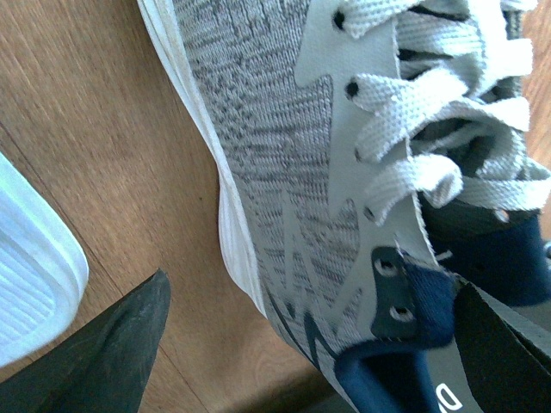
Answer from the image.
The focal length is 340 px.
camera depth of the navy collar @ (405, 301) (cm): 8.4
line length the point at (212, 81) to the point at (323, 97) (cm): 3.6
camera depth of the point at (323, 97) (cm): 7.8
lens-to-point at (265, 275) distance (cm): 13.1
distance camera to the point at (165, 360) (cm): 23.2
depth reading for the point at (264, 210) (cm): 11.1
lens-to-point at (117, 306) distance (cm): 8.1
